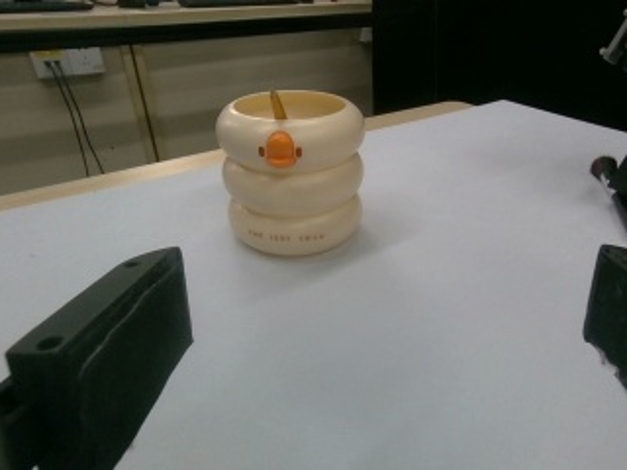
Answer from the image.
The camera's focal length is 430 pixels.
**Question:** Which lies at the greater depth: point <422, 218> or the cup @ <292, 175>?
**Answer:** point <422, 218>

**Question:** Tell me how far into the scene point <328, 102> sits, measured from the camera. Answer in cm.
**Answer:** 31.9 cm

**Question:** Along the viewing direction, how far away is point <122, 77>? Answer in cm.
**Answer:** 135.6 cm

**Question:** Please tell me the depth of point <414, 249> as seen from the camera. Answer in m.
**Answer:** 0.314 m

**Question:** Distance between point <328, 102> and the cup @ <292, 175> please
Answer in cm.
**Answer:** 8.0 cm

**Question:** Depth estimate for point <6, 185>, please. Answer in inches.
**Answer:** 50.7 in

